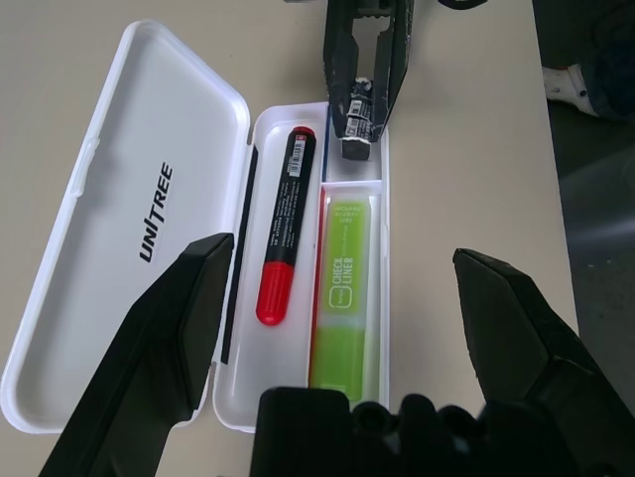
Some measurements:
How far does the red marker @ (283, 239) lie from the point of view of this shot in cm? 21 cm
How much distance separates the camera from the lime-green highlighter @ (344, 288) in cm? 20 cm
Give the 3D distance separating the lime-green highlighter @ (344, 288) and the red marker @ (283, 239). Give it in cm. 4 cm
